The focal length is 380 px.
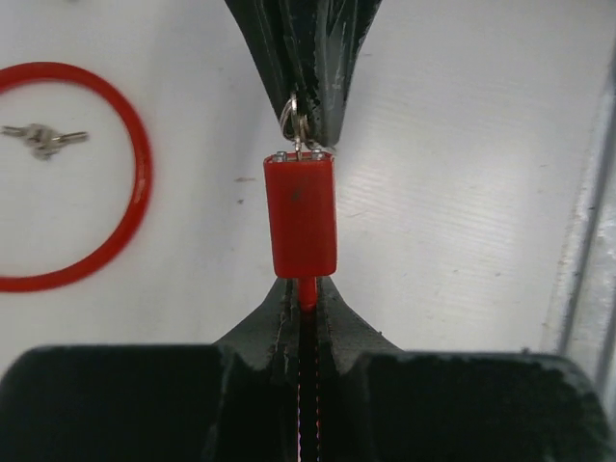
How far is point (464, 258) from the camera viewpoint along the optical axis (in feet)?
0.875

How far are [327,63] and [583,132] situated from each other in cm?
25.6

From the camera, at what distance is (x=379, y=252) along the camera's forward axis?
270 mm

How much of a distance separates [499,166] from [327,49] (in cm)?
21.8

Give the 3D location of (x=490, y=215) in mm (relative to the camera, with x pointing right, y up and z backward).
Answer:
(129, 11, -267)

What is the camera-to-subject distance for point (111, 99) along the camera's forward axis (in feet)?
0.913

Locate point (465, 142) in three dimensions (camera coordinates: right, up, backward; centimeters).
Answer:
(11.2, 6.3, -27.0)

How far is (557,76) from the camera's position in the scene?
268mm

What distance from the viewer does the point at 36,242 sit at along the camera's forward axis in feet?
0.940

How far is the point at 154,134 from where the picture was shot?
284 millimetres

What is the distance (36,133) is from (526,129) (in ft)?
1.192

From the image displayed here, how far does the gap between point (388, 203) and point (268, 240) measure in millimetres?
91

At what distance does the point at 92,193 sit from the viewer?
11.23 inches

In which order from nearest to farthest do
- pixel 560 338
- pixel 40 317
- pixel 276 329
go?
pixel 276 329, pixel 560 338, pixel 40 317

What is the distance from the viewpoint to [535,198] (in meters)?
0.265

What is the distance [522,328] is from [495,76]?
180 millimetres

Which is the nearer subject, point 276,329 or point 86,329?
point 276,329

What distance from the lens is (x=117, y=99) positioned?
0.911 feet

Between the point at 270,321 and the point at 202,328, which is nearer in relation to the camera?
the point at 270,321

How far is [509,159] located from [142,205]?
0.875 ft

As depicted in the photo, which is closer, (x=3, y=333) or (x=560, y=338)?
(x=560, y=338)

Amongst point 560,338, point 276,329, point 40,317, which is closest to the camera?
point 276,329

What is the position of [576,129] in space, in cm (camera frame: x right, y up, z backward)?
(19.1, 7.2, -26.5)
